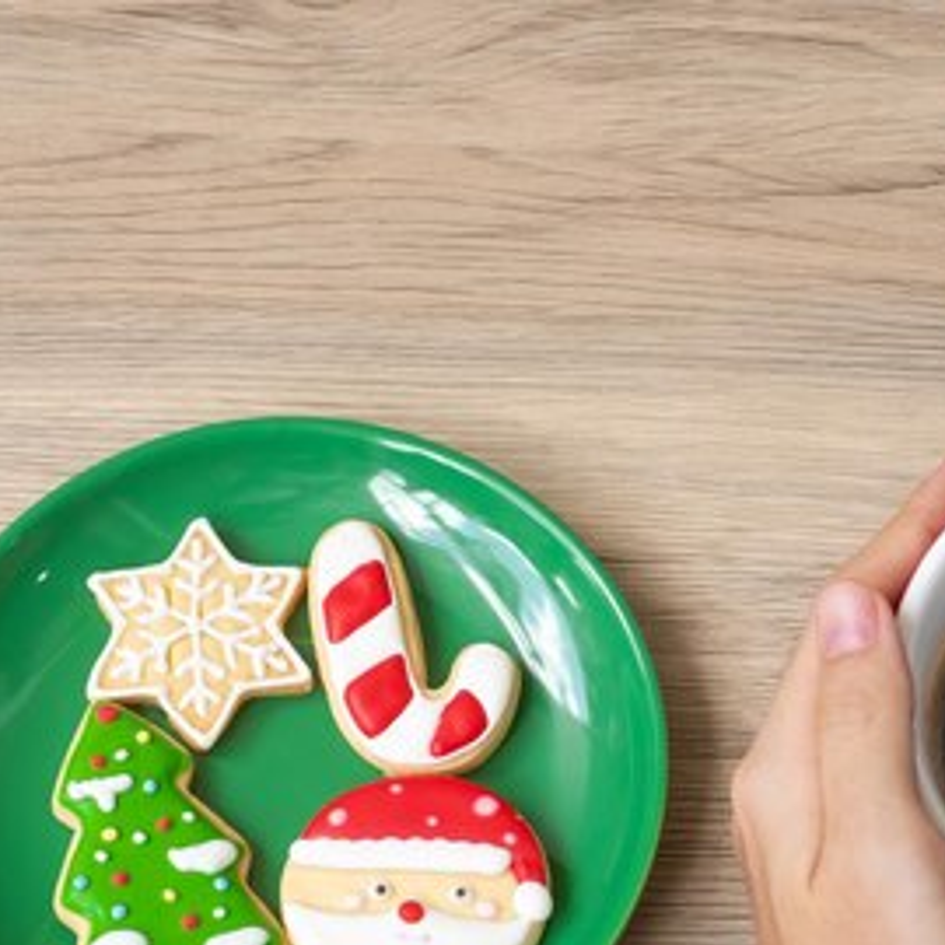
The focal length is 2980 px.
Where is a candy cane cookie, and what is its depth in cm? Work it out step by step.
Location: (397, 663)
Endpoints: (316, 544), (470, 764)
Size in the image = sqrt((470 - 316)^2 + (764 - 544)^2) = 269 px
Real size: about 6.5 cm
Distance = focal length * real size / size in the image = 2980 * 6.5 / 269 = 72.0 cm
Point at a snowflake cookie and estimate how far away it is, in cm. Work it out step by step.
Location: (197, 635)
Endpoints: (99, 656), (285, 621)
Size in the image = sqrt((285 - 99)^2 + (656 - 621)^2) = 189 px
Real size: about 4.6 cm
Distance = focal length * real size / size in the image = 2980 * 4.6 / 189 = 72.5 cm
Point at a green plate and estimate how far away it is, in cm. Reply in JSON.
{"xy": [274, 757], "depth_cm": 72.7}
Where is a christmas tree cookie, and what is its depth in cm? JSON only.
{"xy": [155, 883], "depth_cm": 70.3}
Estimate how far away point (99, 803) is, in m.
0.71
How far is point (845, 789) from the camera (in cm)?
66.5
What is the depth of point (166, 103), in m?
0.77
